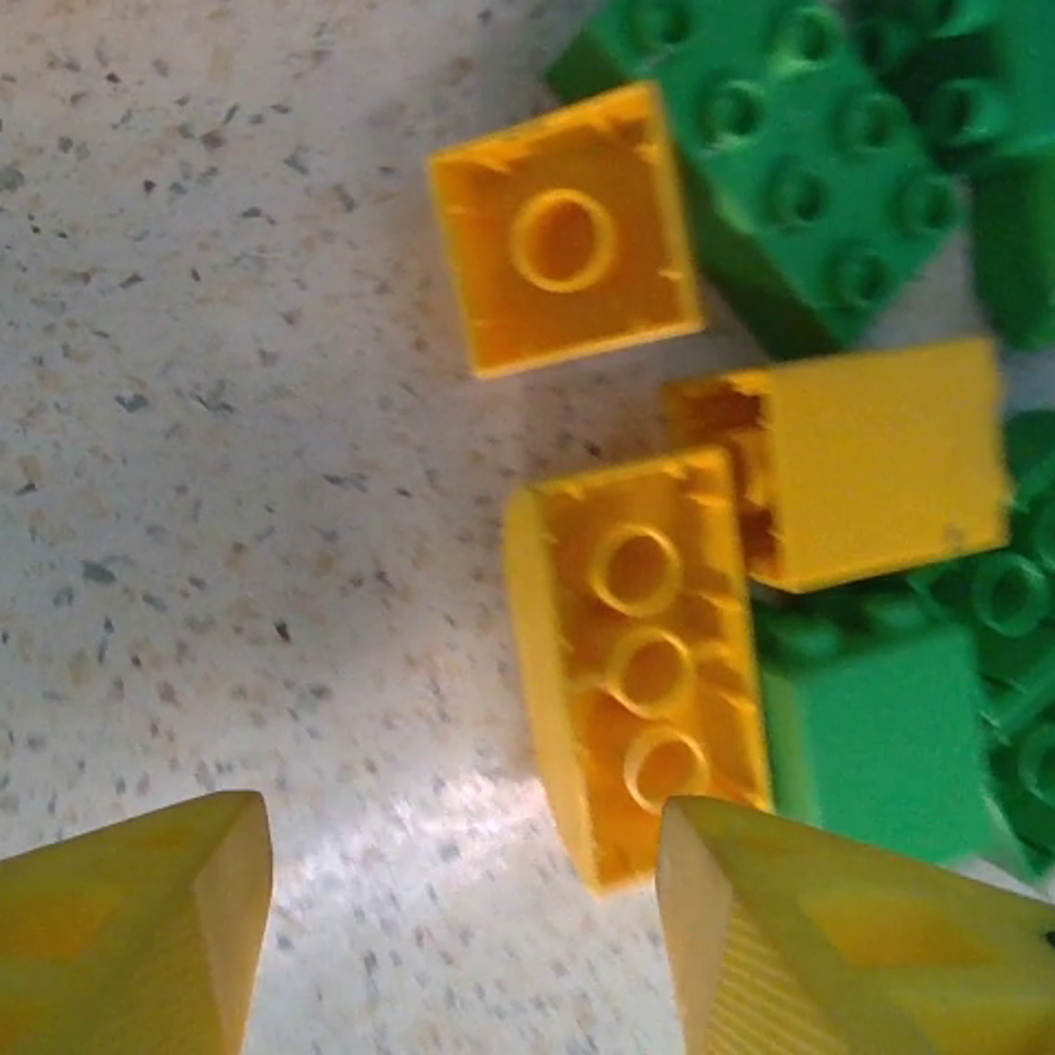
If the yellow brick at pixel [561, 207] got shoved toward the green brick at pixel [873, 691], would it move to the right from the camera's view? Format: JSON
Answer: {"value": "yes"}
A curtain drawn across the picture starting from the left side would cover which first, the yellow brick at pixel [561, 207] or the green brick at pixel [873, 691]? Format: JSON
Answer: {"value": "the yellow brick"}
